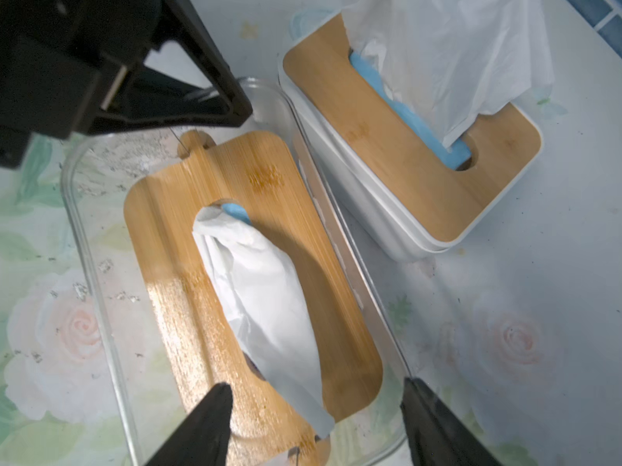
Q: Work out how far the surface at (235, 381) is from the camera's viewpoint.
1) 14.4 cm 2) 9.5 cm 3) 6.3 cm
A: 1) 14.4 cm
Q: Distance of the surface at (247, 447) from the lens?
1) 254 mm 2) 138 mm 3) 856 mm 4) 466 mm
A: 2) 138 mm
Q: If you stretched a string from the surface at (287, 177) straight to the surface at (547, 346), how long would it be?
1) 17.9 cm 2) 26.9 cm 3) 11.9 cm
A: 2) 26.9 cm
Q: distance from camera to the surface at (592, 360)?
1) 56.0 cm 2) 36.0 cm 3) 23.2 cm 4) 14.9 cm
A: 3) 23.2 cm
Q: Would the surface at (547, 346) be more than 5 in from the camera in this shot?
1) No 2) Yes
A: 2) Yes
